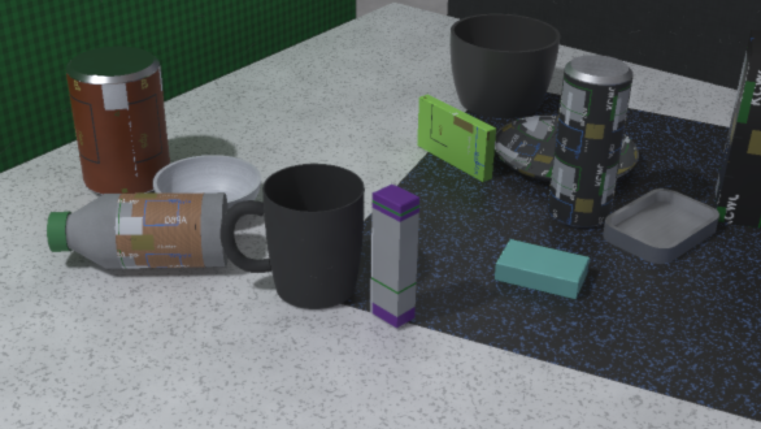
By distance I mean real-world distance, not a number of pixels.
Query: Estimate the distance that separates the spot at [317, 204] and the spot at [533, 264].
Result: roughly 16.7 cm
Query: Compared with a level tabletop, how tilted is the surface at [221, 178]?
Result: roughly 55 deg
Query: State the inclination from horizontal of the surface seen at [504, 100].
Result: roughly 75 deg
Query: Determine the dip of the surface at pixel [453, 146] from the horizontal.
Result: roughly 90 deg
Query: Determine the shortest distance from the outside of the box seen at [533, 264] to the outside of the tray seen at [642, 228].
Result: roughly 5.1 cm
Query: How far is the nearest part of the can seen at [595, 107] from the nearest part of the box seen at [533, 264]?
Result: roughly 6.0 cm
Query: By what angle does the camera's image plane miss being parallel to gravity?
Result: roughly 30 deg
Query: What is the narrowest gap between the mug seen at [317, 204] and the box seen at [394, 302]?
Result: roughly 1.8 cm
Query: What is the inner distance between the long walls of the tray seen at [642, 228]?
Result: roughly 5.5 cm
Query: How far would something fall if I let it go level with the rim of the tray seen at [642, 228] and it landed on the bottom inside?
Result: roughly 1.0 cm
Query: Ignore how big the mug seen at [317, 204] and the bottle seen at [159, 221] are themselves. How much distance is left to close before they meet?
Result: roughly 1.2 cm
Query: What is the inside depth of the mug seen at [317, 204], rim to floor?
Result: roughly 8.2 cm
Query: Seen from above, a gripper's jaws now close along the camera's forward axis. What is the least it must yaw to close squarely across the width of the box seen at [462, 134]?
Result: roughly 51 deg
